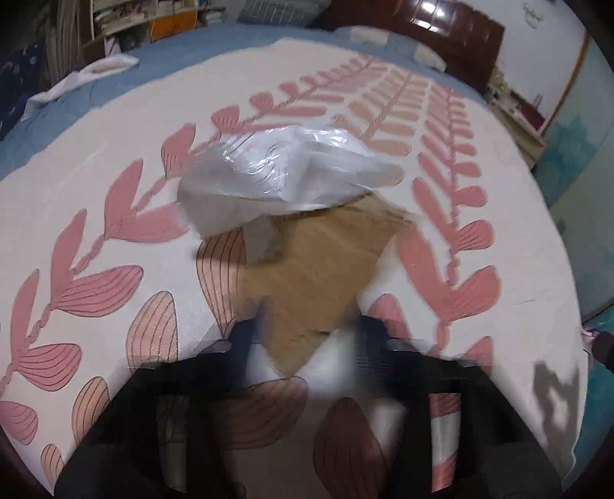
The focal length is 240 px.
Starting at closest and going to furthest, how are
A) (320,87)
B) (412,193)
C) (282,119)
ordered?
(412,193) < (282,119) < (320,87)

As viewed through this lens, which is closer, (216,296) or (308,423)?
(308,423)

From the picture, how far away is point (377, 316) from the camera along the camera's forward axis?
0.132 meters

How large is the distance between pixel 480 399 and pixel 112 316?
17.8 cm

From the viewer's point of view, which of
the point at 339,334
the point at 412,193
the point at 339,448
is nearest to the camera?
the point at 339,448

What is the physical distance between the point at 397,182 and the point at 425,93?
43.7cm

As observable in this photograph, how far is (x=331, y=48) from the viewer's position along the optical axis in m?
0.562

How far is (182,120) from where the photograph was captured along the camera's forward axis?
0.722 feet

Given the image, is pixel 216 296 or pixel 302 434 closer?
pixel 302 434

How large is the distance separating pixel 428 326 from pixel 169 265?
0.167m

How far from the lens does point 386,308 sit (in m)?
0.135

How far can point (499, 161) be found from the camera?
306mm

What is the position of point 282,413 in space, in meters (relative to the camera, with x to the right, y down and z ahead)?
(-0.012, 0.081, 0.094)

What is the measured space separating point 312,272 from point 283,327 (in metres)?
0.036

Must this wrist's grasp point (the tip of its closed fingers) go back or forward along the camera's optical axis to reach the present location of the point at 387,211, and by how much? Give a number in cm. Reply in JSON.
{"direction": "forward", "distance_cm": 4.8}

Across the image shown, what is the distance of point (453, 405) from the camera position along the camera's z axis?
93 millimetres

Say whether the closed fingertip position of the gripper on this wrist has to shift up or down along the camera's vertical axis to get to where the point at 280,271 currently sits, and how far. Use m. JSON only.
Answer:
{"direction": "up", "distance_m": 0.021}

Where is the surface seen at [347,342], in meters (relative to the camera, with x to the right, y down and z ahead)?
(0.022, 0.052, 0.121)

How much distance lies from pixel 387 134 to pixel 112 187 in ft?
1.010

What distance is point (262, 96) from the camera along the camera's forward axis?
277 mm

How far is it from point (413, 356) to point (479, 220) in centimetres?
20.5

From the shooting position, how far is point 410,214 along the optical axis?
0.608 ft

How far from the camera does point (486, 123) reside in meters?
0.420

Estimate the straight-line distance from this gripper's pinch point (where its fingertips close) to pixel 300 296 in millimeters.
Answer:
8

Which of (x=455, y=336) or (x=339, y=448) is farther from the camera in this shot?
(x=455, y=336)

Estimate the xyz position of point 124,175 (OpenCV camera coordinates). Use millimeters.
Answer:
(-167, -65, 161)

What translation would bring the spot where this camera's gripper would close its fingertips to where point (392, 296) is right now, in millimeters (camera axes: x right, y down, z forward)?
(54, -4, 11)
